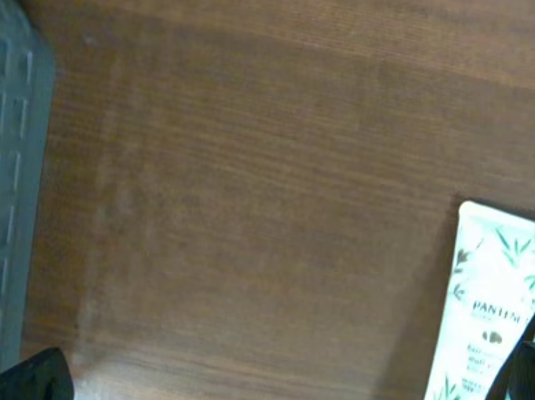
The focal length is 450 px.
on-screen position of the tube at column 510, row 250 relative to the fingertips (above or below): above
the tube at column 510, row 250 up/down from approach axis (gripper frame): 0.081m down
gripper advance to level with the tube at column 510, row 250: 0.185m
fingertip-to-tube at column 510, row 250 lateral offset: 0.145m to the right
